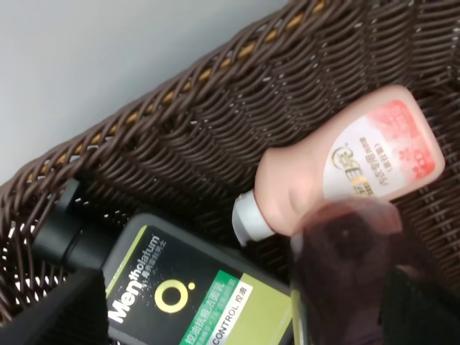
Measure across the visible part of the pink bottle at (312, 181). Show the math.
Physical size ≈ 11.1 cm
Opposite edges: (232, 221), (428, 124)
Size in pixels = √((428 - 232)² + (221 - 124)²) = 219 px
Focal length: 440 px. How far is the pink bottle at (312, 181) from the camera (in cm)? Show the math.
Depth = focal length × physical size / size in pixels = 440 × 11.1 / 219 = 22.3 cm
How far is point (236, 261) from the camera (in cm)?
21.9
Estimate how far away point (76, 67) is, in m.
0.265
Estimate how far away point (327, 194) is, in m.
0.225
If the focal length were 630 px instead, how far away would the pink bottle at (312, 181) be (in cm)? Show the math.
Depth = focal length × physical size / size in pixels = 630 × 11.1 / 219 = 31.9 cm
